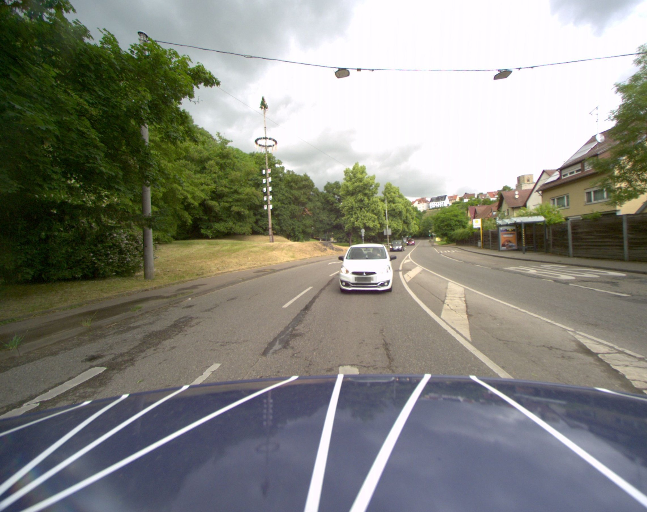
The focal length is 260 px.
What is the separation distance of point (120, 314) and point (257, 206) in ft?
137

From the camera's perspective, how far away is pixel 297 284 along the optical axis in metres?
10.7

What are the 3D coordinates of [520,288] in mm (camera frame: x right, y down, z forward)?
(6479, 1056, 8036)

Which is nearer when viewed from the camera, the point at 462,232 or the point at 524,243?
the point at 524,243

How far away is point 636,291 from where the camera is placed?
672 cm

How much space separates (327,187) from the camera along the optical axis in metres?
66.1

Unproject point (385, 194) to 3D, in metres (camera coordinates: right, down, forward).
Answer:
(15.11, -14.96, 60.90)

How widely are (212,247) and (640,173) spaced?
29061mm

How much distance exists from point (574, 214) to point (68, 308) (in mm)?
36982

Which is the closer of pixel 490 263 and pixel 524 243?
pixel 490 263

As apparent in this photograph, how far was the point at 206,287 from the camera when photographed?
1028cm

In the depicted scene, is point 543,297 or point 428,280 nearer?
point 543,297

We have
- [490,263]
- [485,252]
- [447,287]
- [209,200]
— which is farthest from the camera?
[209,200]

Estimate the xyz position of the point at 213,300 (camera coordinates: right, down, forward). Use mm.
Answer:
(-3352, 1361, 8267)

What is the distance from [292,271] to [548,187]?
31.1m

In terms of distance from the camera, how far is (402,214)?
58.4m

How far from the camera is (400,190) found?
67.8m

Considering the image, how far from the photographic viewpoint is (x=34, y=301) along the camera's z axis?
8.00 metres

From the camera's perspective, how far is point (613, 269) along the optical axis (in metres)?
9.55

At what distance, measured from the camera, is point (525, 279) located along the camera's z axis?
32.0 ft

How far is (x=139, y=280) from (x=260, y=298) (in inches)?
245

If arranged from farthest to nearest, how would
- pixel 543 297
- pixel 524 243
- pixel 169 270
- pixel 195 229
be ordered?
1. pixel 195 229
2. pixel 524 243
3. pixel 169 270
4. pixel 543 297

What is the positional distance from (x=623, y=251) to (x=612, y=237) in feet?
2.70
